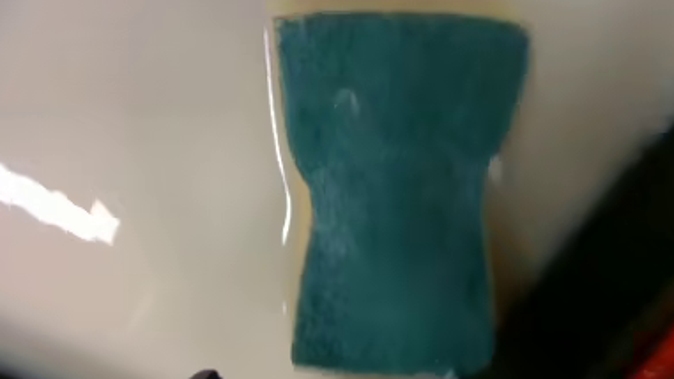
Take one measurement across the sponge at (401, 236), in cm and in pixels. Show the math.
Physical size ≈ 8.6 cm
Edges: (401, 13), (401, 374)
Size in pixels = 374 - 13 = 361 px
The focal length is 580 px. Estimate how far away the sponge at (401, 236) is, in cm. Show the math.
Distance = focal length * physical size / size in pixels = 580 * 8.6 / 361 = 13.8 cm
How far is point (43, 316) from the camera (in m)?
0.153
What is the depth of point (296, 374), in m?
0.170
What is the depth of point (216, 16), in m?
0.131
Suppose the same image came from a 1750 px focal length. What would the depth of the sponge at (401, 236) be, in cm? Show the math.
Distance = focal length * physical size / size in pixels = 1750 * 8.6 / 361 = 41.7 cm
